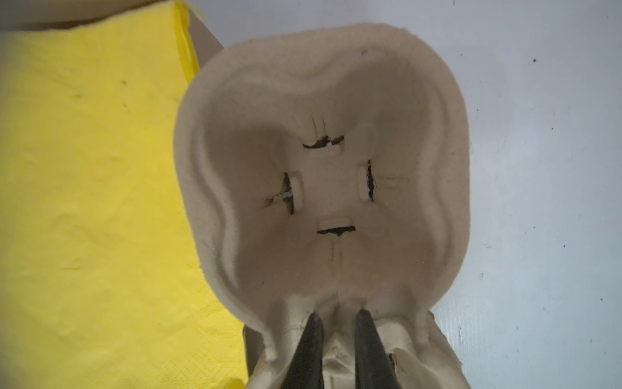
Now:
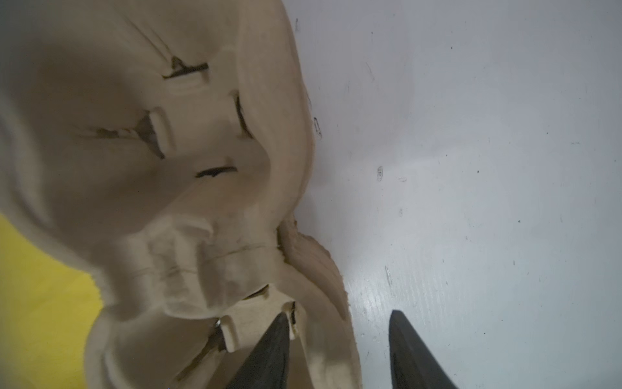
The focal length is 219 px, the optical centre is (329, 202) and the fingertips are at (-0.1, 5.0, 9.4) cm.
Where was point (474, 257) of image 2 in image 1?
[549, 329]
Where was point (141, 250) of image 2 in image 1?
[295, 308]
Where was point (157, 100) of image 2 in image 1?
[296, 164]
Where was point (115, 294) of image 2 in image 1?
[276, 349]
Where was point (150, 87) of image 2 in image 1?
[292, 153]
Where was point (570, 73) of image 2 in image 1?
out of view
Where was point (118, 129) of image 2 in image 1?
[273, 196]
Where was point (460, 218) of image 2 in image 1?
[541, 289]
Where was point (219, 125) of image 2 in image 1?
[346, 190]
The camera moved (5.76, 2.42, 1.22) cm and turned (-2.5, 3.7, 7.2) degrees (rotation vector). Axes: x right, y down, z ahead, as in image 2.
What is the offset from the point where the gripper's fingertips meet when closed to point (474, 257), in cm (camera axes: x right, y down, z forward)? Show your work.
Same point in image 1: (549, 329)
Lens distortion: small
Corrected for the turn = (549, 329) rotated by (2.5, -3.7, -7.2) degrees = (530, 284)
Disparity in x = 530 − 474 = 56 px
Pixels from centre = 530 − 329 = 201 px
Depth = (focal length × move right − pixels from centre × move ahead) / disparity = (219 × 5.76 − 201 × 1.22) / 56 = (1261.44 − 245.22) / 56 = 1016.22 / 56 = 18.1 cm
Right of the camera ≈ 11.9 cm
Down from the camera ≈ 4.2 cm
Offset = (right, down, depth) − fingertips = (11.9, 4.2, 18.1) − (-0.1, 5.0, 9.4) = (12.0, -0.8, 8.7) cm
Is that point where the fingertips would close? no
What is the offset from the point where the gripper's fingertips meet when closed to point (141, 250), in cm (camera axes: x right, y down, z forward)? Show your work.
Same point in image 1: (295, 308)
Lens distortion: small
Corrected for the turn = (295, 308) rotated by (2.5, -3.7, -7.2) degrees = (294, 302)
Disparity in x = 294 − 141 = 153 px
Pixels from centre = 294 − 329 = -35 px
Depth = (focal length × move right − pixels from centre × move ahead) / disparity = (219 × 5.76 − (-35) × 1.22) / 153 = (1261.44 − (-42.7)) / 153 = 1304.14 / 153 = 8.5 cm
Right of the camera = (x − centre x) × depth / focal length = (141 − 329) × 8.5 / 219 = -7.3 cm
Down from the camera = (y − centre y) × depth / focal length = (250 − 202) × 8.5 / 219 = 1.9 cm
Offset = (right, down, depth) − fingertips = (-7.3, 1.9, 8.5) − (-0.1, 5.0, 9.4) = (-7.2, -3.1, -0.9) cm
Is that point where the fingertips would close? no
